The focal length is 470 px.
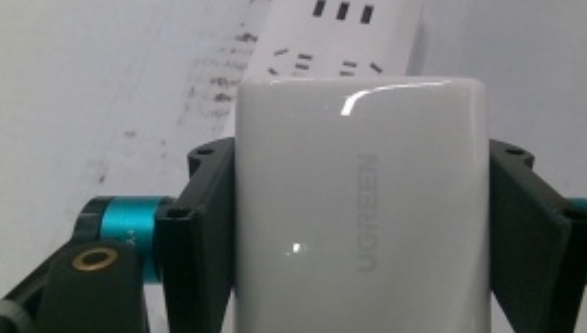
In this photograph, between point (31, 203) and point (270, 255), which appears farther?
point (31, 203)

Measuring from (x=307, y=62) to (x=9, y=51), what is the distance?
22.1 centimetres

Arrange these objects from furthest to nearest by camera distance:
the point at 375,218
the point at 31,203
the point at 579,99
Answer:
the point at 31,203 > the point at 579,99 > the point at 375,218

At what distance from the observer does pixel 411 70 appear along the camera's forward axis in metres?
0.280

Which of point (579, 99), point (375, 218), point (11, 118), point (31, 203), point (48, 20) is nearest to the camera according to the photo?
point (375, 218)

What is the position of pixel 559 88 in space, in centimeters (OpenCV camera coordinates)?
(15.1, -4.4, 26.1)

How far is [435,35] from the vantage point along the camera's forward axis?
28.7cm

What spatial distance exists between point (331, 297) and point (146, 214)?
1.28 inches

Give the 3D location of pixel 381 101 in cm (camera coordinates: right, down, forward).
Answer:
(1.4, -1.1, 7.7)

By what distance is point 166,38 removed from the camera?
0.319m

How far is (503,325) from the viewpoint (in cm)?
21.8

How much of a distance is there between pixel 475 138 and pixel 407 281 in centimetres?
2.6

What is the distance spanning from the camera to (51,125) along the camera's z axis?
307 mm

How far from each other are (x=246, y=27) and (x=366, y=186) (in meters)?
0.258

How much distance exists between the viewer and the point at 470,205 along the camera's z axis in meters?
0.076

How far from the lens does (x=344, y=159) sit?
7.6cm

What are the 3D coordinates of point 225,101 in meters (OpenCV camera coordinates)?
(-0.042, -0.040, 0.292)

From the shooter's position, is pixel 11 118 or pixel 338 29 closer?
pixel 338 29

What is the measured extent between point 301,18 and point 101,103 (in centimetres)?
13.9

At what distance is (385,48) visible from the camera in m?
0.255

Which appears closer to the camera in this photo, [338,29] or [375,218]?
[375,218]

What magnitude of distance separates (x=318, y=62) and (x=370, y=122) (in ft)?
0.619

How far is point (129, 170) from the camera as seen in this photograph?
11.20 inches
